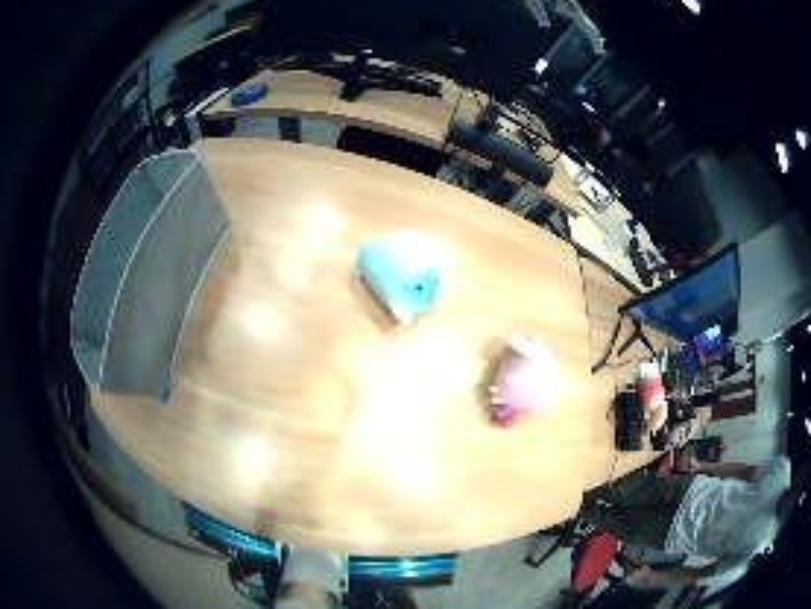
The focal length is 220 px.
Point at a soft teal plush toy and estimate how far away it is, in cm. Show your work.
Pixel: (399, 264)
Edges: (382, 238), (433, 306)
Apparent size = √((433 − 382)² + (306 − 238)²) = 85 px
Real size ≈ 11.7 cm
Distance = focal length × real size / apparent size = 220 × 11.7 / 85 = 30.3 cm
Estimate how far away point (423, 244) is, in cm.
30.3
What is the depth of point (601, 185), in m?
1.073
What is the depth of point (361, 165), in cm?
42.0
